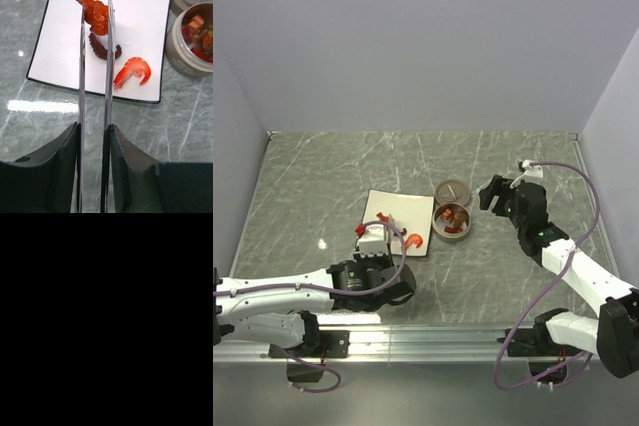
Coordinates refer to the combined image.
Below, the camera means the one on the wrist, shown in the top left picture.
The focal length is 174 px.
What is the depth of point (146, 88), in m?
0.282
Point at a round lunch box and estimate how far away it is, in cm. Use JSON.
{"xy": [180, 58], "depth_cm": 27.7}
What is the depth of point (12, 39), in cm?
29.8
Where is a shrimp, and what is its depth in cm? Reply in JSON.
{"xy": [133, 70], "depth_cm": 28.5}
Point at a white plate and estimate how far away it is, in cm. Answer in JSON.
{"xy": [60, 49], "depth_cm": 28.7}
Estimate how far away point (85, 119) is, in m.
0.286
